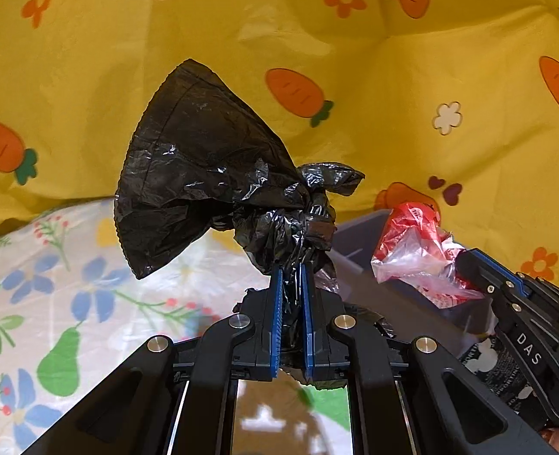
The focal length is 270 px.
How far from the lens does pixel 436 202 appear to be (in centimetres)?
48.1

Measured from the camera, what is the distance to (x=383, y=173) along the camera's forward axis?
20.74 inches

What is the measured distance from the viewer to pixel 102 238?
0.314 meters

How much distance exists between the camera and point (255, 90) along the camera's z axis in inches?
16.65

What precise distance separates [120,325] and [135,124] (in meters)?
0.241

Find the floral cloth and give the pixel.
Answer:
(36, 299)

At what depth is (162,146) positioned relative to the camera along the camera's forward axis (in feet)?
0.299

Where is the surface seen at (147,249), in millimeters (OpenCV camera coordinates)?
(-64, 12, 115)

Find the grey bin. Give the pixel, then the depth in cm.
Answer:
(363, 234), 40.3 cm

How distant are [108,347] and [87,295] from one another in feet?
0.269

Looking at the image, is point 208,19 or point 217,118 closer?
point 217,118

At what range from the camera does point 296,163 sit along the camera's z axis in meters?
0.564

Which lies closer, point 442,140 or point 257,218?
point 257,218

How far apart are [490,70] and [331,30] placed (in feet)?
1.028

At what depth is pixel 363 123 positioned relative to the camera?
0.528 meters

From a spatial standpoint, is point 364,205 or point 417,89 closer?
point 417,89

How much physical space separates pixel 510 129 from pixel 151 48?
56.2cm

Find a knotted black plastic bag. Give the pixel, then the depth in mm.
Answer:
[209,165], 102 mm

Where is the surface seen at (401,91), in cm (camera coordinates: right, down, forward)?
(25.3, -28.0, 45.0)

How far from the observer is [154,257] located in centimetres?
12.0

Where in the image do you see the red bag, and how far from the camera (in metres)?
[416,251], 0.156 metres
